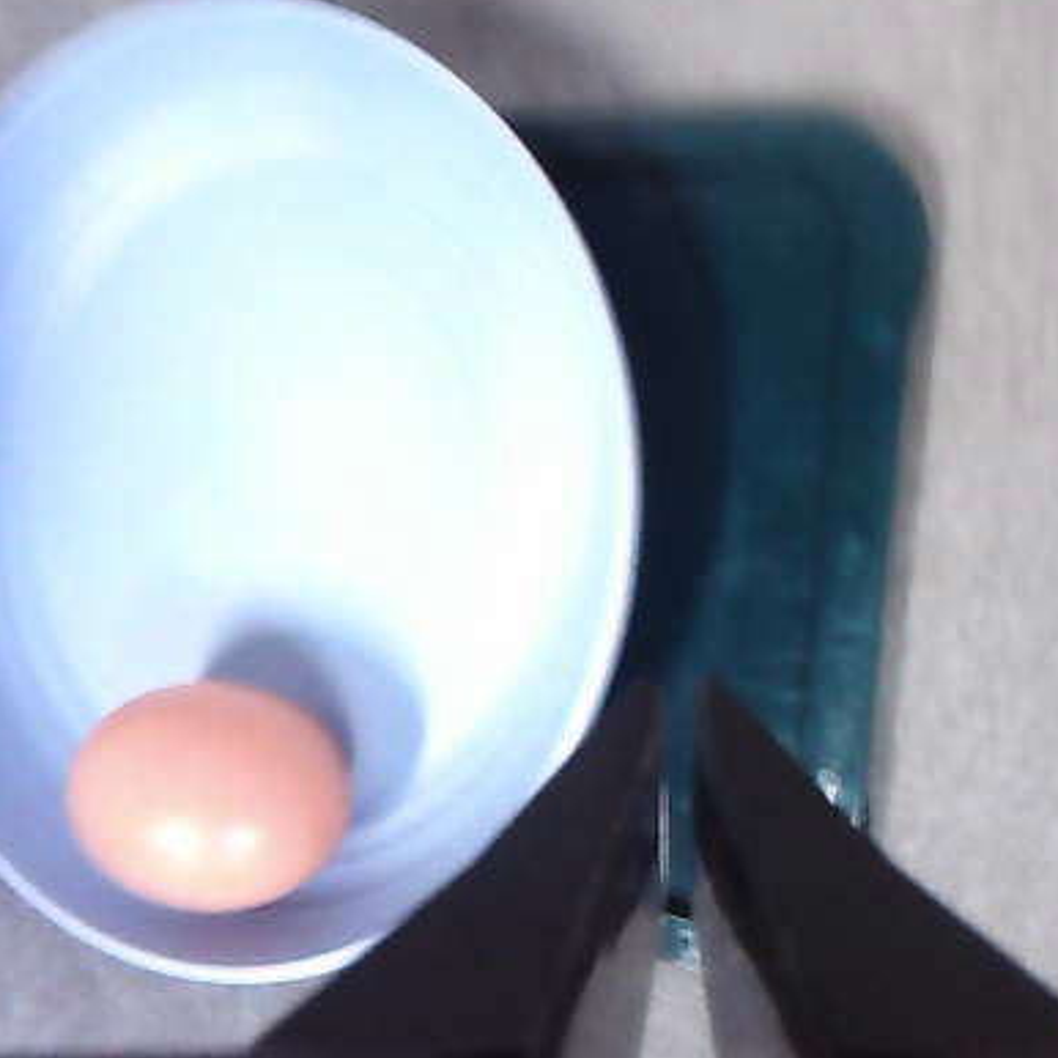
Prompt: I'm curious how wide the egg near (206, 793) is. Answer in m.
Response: 0.054

